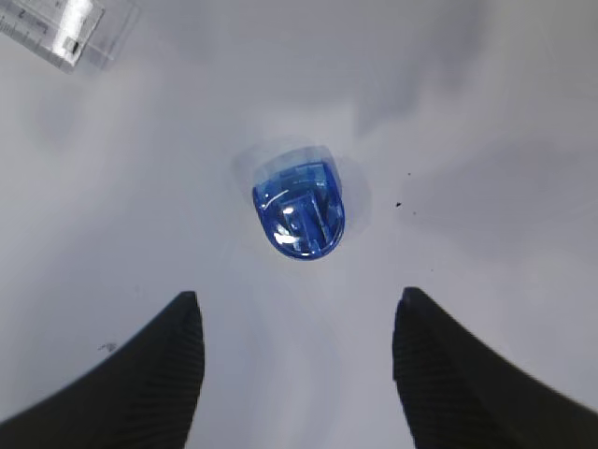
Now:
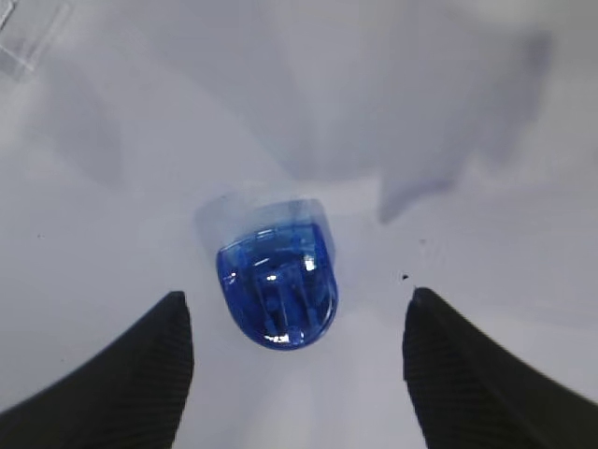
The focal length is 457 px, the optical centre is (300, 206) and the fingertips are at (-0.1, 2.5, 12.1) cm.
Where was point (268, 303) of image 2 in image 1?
[292, 223]
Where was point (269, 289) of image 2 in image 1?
[293, 213]
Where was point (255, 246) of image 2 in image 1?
[280, 181]
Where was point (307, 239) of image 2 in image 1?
[320, 175]
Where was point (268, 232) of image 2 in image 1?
[290, 170]
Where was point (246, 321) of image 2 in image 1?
[277, 238]
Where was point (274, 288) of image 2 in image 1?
[296, 212]
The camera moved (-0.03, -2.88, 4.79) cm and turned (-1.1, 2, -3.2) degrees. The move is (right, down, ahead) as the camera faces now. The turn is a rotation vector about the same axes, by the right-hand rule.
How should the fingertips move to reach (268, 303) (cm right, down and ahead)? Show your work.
Match in image 1: (292, 223)
Lens distortion: small
Corrected for the turn = (292, 223) rotated by (1.1, -2, 3.2) degrees = (275, 213)
Disparity in y = 213 - 303 = -90 px
Pixels from centre = 213 - 206 = 7 px
Depth = (focal length * move down - pixels from centre * move ahead) / disparity = (457 * (-2.88) - 7 * 4.79) / (-90) = (-1316.16 - 33.53) / (-90) = -1349.69 / (-90) = 15.0 cm
Right of the camera = (x - centre x) * depth / focal length = (268 - 300) * 15.0 / 457 = -1.1 cm
Down from the camera = (y - centre y) * depth / focal length = (303 - 206) * 15.0 / 457 = 3.2 cm
From the fingertips = (right, down, depth) - fingertips = (-1.1, 3.2, 15.0) - (-0.1, 2.5, 12.1) = (-1.0, 0.7, 2.9) cm
Would the fingertips close on that exact spot? no
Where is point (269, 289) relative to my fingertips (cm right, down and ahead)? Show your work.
Match in image 1: (293, 213)
Lens distortion: small
Corrected for the turn = (293, 213) rotated by (1.1, -2, 3.2) degrees = (277, 203)
Disparity in y = 203 - 289 = -86 px
Pixels from centre = 203 - 206 = -3 px
Depth = (focal length * move down - pixels from centre * move ahead) / disparity = (457 * (-2.88) - (-3) * 4.79) / (-86) = (-1316.16 - (-14.37)) / (-86) = -1301.79 / (-86) = 15.1 cm
Right of the camera = (x - centre x) * depth / focal length = (269 - 300) * 15.1 / 457 = -1.0 cm
Down from the camera = (y - centre y) * depth / focal length = (289 - 206) * 15.1 / 457 = 2.7 cm
From the fingertips = (right, down, depth) - fingertips = (-1.0, 2.7, 15.1) - (-0.1, 2.5, 12.1) = (-0.9, 0.2, 3.0) cm
Would the fingertips close on that exact spot? no
